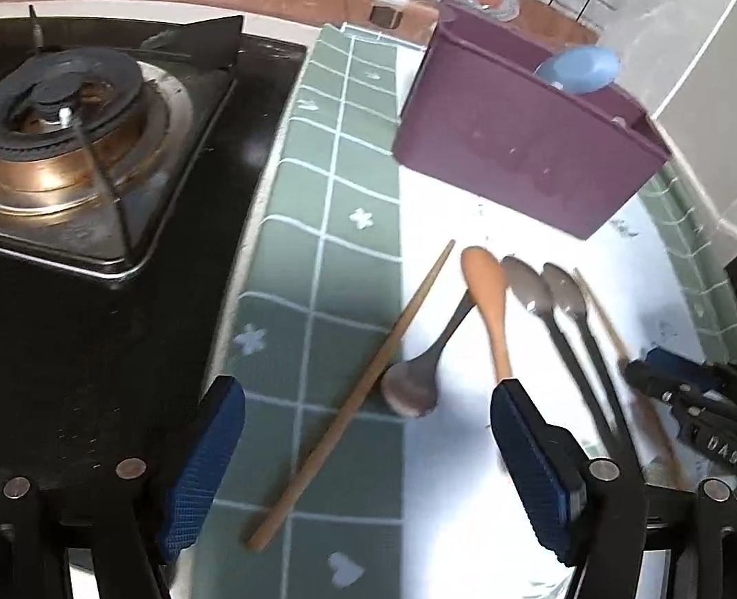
Question: Camera distance of the dark spoon @ [412, 382]?
Answer: Around 0.202 metres.

Question: depth check: the gas stove @ [61, 148] vs the surface at [204, 440], which is farther
Answer: The gas stove @ [61, 148].

Question: i need the depth for the surface at [561, 86]
Answer: Around 0.230 metres.

